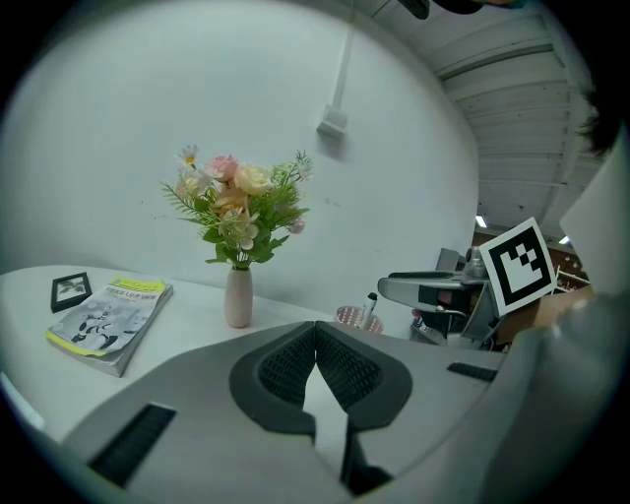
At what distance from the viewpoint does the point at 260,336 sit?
82 mm

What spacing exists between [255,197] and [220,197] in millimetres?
44

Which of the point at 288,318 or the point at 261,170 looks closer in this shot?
the point at 261,170

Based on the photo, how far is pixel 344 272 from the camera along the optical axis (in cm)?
57.8

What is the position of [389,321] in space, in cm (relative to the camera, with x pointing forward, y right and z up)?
(81.7, 46.4, -43.6)

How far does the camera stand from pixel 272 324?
1.073 ft

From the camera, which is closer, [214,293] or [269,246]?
[269,246]

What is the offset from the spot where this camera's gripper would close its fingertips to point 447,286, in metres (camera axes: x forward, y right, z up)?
(0.005, 0.122, 0.018)

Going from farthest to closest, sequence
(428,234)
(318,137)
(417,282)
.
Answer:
(428,234), (318,137), (417,282)

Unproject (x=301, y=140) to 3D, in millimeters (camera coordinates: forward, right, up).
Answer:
(406, -41, 352)

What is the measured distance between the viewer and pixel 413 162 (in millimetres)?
612

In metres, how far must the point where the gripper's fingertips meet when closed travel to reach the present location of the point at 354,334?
0.030

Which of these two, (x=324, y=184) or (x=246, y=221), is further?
(x=324, y=184)

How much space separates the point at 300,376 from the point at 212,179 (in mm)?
194

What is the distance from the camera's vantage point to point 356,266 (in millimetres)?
598

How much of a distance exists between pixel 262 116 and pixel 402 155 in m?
0.617

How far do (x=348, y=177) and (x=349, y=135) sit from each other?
6.56 inches

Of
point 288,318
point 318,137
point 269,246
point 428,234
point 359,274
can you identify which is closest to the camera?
point 269,246

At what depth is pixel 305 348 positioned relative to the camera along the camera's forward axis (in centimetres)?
9.0

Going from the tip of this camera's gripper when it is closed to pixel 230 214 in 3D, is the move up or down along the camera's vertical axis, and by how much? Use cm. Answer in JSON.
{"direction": "up", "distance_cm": 9.6}

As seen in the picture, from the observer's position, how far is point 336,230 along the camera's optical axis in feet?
1.721

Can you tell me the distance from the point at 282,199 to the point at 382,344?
215mm

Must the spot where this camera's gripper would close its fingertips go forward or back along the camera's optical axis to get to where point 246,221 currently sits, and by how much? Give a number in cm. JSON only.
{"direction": "forward", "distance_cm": 5.5}

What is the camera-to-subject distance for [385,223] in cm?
61.1

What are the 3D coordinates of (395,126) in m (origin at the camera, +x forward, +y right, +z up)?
(0.524, 0.378, 0.587)

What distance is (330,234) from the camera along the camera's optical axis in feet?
1.704

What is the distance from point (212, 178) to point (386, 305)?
2.926 feet
